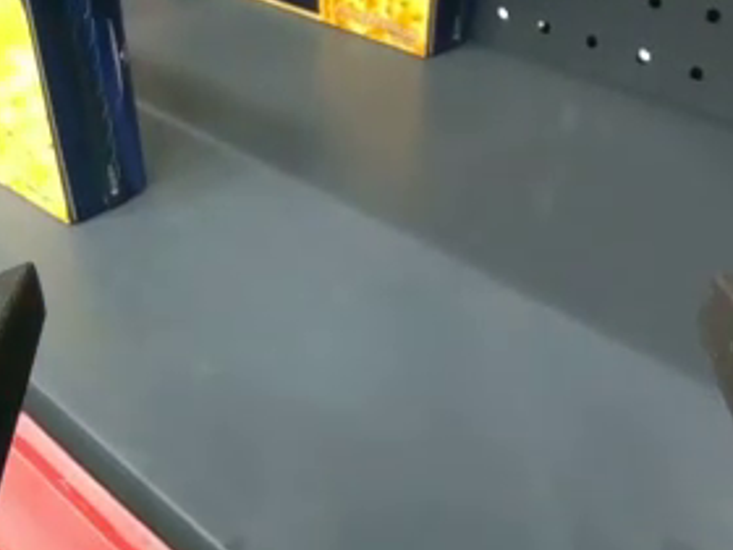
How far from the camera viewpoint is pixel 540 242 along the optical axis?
30.4cm

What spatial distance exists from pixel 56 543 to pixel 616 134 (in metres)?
0.274

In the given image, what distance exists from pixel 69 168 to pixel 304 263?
84mm

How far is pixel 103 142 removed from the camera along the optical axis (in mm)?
285

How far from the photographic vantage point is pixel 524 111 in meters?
0.382

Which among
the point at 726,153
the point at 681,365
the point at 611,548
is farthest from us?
the point at 726,153

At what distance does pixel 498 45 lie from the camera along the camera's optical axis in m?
0.435

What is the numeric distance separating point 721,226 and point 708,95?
88 mm

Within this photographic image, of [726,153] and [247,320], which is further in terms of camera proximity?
[726,153]

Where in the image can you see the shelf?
(477, 399)

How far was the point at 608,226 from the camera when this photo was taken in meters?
0.314

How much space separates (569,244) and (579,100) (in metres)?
0.115

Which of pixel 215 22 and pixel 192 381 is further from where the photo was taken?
pixel 215 22

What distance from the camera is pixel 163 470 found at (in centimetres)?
21.2

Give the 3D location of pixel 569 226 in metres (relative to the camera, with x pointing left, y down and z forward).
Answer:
(-0.072, -0.017, 0.313)

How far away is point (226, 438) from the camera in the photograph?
0.222 metres

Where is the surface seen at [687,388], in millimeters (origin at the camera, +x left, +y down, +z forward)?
(-93, 33, 252)

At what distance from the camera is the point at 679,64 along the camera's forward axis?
0.384m
